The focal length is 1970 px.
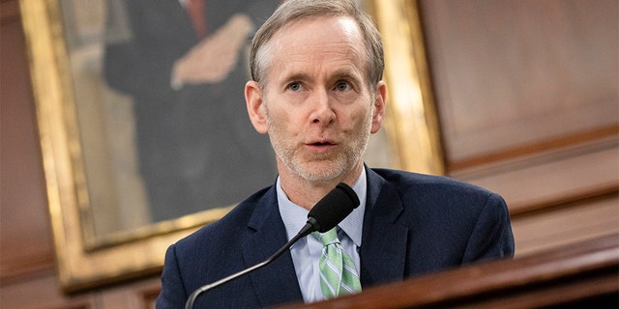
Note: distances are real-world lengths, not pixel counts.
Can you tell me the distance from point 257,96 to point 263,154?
3403mm

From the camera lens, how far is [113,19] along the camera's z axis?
949 centimetres

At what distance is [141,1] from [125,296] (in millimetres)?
1420

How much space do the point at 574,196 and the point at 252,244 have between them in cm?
312

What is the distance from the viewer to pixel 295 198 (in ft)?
18.2

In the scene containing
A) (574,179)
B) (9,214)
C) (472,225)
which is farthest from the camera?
(9,214)

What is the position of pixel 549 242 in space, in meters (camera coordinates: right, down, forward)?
(1.03, 0.38, 8.39)

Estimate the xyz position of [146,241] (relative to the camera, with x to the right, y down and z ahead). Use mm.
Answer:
(-767, 412, 9258)

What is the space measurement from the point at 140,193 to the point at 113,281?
0.44 metres

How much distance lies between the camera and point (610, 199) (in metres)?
8.20

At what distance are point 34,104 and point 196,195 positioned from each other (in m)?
1.08

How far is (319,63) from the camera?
5.26 meters

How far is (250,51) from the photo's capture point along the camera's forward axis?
575 centimetres

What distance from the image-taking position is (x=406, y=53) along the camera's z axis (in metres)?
8.73

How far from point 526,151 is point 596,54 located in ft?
1.68

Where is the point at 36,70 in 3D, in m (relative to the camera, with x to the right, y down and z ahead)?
(-1.34, -0.41, 9.63)

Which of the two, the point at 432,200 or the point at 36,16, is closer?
the point at 432,200

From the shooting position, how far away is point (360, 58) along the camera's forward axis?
544 cm

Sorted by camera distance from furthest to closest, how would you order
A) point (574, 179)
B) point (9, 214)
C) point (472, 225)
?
point (9, 214)
point (574, 179)
point (472, 225)

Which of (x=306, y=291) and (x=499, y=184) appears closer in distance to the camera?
(x=306, y=291)

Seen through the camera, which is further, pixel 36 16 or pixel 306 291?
pixel 36 16

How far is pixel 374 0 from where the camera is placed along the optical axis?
880 cm

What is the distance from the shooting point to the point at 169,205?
928cm
